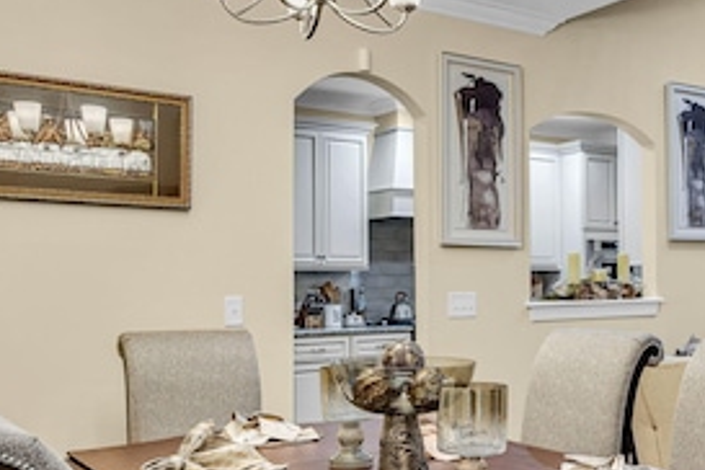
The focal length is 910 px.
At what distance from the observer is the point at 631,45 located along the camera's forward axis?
476 centimetres

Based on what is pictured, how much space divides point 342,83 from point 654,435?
3.07 metres

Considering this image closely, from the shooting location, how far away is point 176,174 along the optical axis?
3618 millimetres

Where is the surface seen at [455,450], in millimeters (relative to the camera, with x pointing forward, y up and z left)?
(1622, -392, -188)

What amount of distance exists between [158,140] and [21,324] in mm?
814

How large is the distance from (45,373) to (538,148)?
5092 millimetres

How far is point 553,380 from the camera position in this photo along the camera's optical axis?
98.3 inches

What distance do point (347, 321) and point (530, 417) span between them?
3.80m

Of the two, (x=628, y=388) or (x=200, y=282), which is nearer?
(x=628, y=388)

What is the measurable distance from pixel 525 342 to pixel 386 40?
1.55 metres

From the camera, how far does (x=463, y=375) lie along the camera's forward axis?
1.98 metres

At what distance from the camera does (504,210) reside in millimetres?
4312

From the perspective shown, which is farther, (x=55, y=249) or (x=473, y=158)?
(x=473, y=158)

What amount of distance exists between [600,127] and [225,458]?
5751 mm

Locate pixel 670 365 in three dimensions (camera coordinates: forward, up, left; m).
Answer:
(3.55, -0.53, -1.30)

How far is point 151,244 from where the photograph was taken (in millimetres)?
3574

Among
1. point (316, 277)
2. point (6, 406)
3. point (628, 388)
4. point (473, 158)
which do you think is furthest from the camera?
point (316, 277)

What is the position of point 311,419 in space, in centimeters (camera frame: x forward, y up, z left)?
(502, -101, 21)

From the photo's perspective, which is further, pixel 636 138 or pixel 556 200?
pixel 556 200

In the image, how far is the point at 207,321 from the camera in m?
3.65

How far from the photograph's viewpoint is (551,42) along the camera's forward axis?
4.53 metres

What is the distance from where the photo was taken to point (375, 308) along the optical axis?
6.61m

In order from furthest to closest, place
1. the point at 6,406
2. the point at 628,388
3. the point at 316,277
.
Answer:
the point at 316,277 > the point at 6,406 > the point at 628,388
